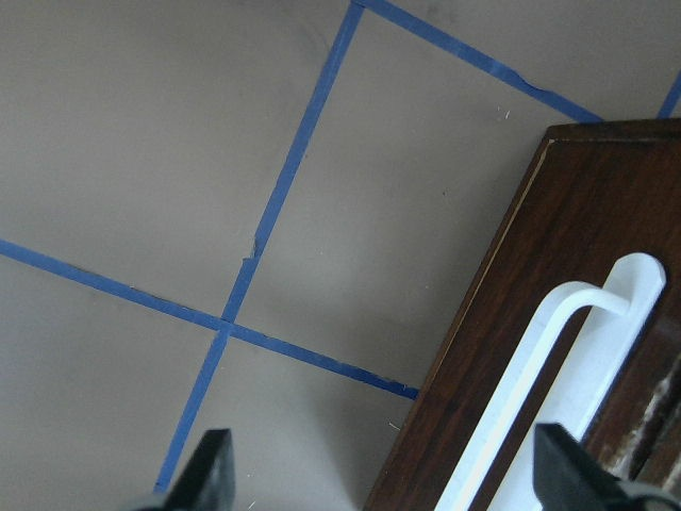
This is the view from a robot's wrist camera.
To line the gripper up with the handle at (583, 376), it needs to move 0.094 m right.
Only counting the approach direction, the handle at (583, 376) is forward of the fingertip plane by 0.056 m.
